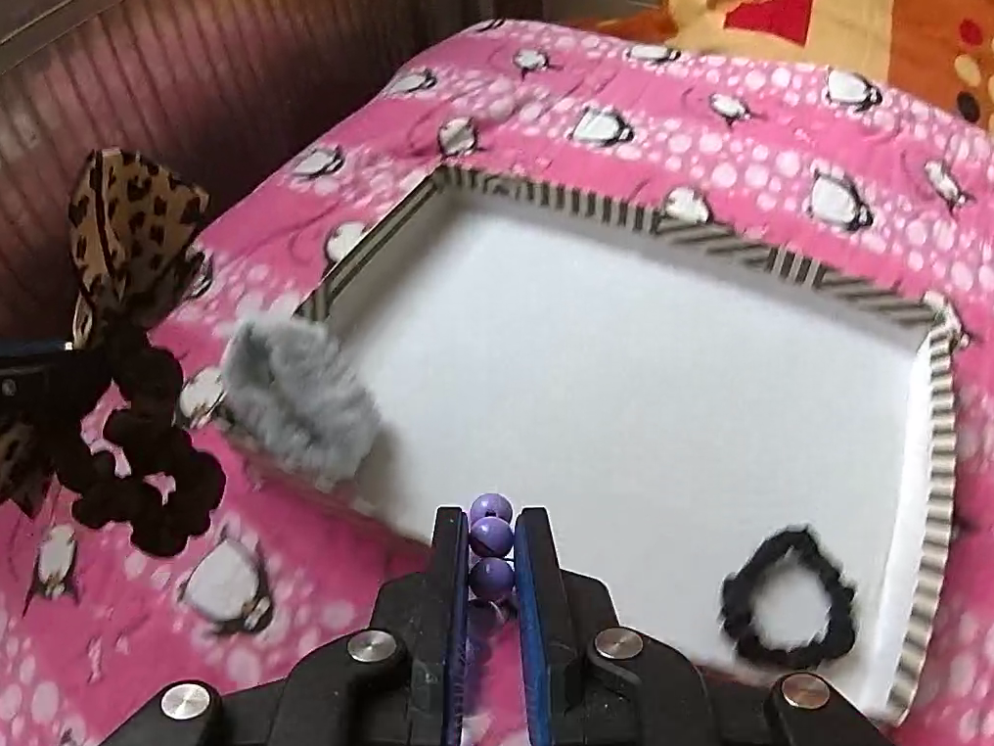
Query: Looking from the camera, should the label 'the leopard-print bow is on the left of the black scrunchie at pixel (794, 542)' be rejected?
Result: No.
Query: With only leftward moves allowed in the camera's view, which of the black scrunchie at pixel (794, 542) or the leopard-print bow should be moved to close the gap between them?
Result: The black scrunchie.
Query: For an observer way out past the fluffy grey scrunchie at pixel (294, 392) and the leopard-print bow, facing the camera, which would be the foreground object, the leopard-print bow or the fluffy grey scrunchie at pixel (294, 392)?
Result: The fluffy grey scrunchie.
Query: Does reaching the leopard-print bow with the camera take a longer move than reaching the fluffy grey scrunchie at pixel (294, 392)?
Result: No.
Query: With a dark bar growing down from the image's top, would the fluffy grey scrunchie at pixel (294, 392) stay uncovered longer than the leopard-print bow?
Result: Yes.
Query: Reading the photo as a north-up map, which of the leopard-print bow or the fluffy grey scrunchie at pixel (294, 392) would you reach first when walking in from its northern edge?
Result: The leopard-print bow.
